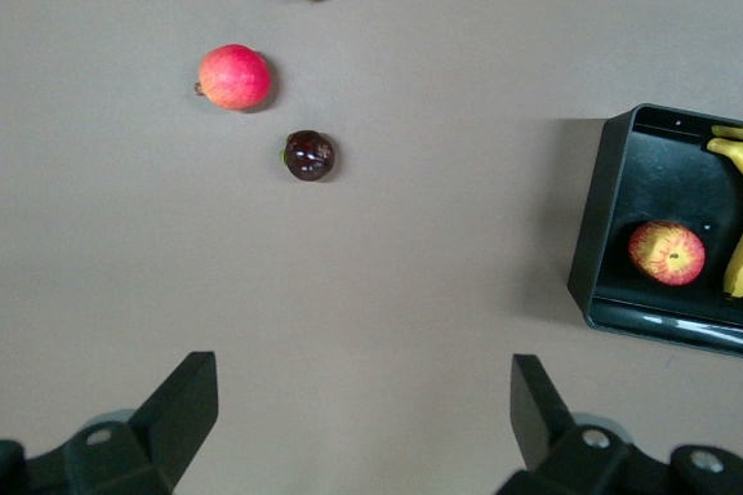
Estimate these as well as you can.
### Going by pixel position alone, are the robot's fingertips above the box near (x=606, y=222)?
No.

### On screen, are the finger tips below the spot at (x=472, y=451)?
No.

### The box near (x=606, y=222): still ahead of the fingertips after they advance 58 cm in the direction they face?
No

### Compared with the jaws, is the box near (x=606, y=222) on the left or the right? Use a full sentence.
With respect to the fingers, the box near (x=606, y=222) is located on the right.

